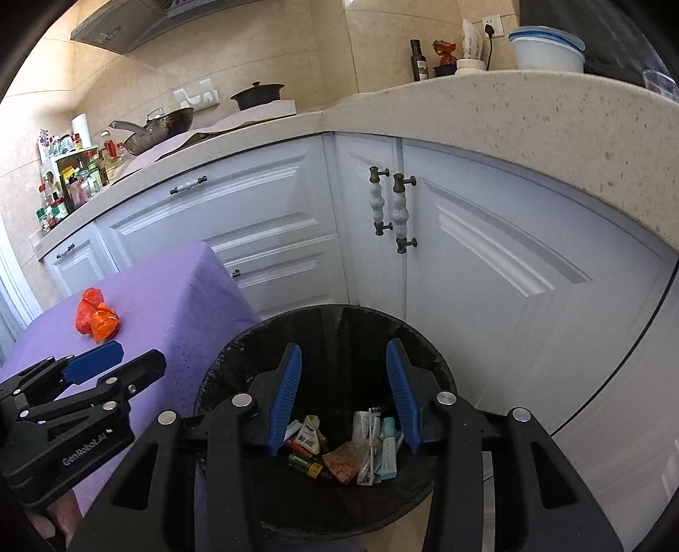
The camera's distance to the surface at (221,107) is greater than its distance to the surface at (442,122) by 72.3 cm.
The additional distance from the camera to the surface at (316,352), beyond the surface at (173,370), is 13.8 cm.
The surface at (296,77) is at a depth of 91.1 cm.
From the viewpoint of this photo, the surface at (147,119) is 62.9 cm away.
